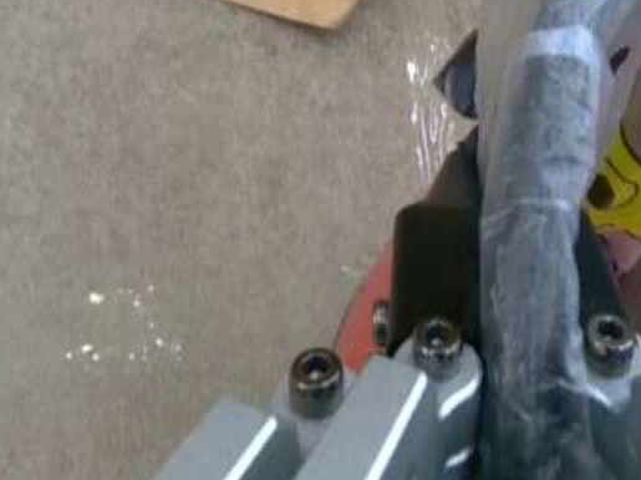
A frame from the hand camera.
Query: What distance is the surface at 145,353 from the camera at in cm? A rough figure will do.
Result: 42
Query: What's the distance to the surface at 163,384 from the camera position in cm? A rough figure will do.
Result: 41
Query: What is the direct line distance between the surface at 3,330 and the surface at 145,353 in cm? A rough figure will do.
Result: 8
